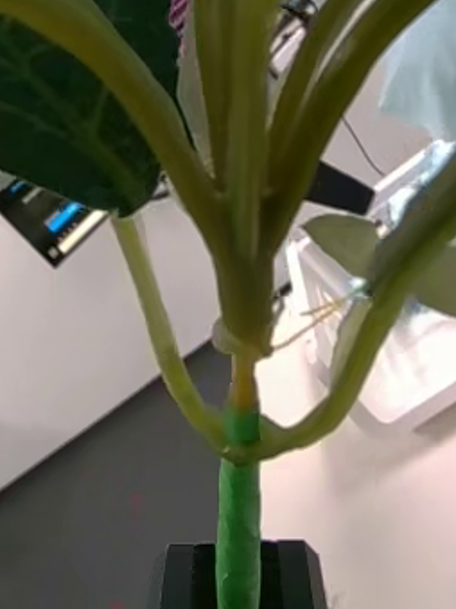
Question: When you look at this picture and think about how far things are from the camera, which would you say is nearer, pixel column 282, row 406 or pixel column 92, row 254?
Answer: pixel column 282, row 406

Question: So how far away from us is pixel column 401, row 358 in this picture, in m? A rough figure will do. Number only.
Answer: 0.8

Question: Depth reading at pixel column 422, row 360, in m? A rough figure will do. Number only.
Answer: 0.7

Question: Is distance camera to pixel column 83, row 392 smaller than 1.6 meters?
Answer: no

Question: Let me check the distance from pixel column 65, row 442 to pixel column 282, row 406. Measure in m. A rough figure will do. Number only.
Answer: 2.4

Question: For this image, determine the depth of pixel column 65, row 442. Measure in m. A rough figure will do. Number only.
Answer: 3.1

